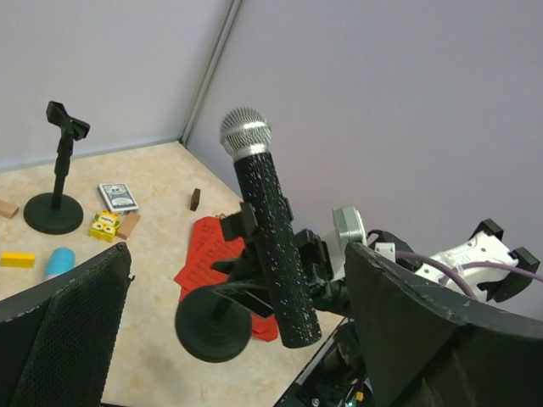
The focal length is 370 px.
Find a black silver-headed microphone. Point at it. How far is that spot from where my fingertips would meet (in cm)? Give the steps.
Where the fingertips would meet: at (237, 251), depth ≈ 14.9 cm
Black silver-headed microphone: at (245, 137), depth ≈ 34.6 cm
Forward = object depth - fingertip depth = 34.6 - 14.9 = 19.7 cm
Right of the fingertips ≈ 0.8 cm
Down from the fingertips ≈ -8.1 cm
Distance = √(forward² + right² + down²) = √(19.7² + 0.8² + (-8.1)²) = 21.3 cm
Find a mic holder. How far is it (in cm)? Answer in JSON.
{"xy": [53, 209], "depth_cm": 72.7}
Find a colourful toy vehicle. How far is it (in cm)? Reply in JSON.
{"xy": [103, 231], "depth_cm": 74.0}
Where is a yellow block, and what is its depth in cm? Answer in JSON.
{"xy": [13, 259], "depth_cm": 61.2}
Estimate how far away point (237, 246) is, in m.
0.88
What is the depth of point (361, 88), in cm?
84.6
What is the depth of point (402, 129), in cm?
81.6
